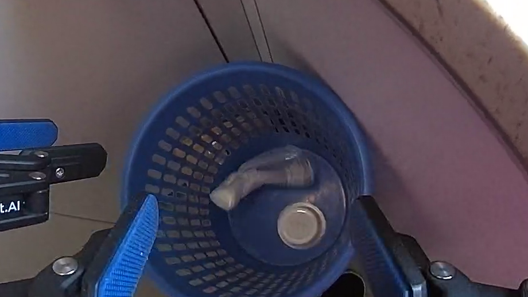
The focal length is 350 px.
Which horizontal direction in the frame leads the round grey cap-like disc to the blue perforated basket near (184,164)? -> left
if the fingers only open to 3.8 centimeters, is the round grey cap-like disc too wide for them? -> yes
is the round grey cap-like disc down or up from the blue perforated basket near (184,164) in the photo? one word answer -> down
